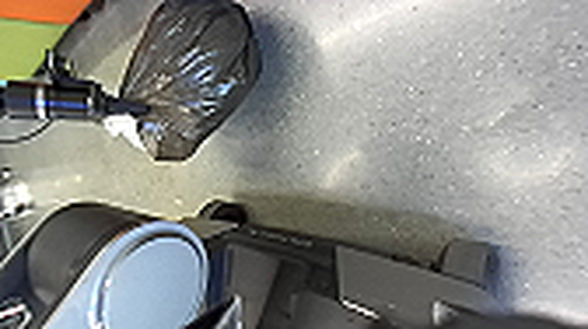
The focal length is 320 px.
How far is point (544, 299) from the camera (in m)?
0.483
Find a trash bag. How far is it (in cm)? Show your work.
Location: (194, 68)
Endpoints: (138, 53), (239, 103)
Apparent span = √((239 - 138)² + (103 - 53)²) = 113 px
Real span ≈ 20.3 cm
Distance from the camera = focal length · real span / apparent span = 320 · 20.3 / 113 = 57.5 cm
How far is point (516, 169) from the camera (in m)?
0.480
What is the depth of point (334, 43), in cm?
62.0
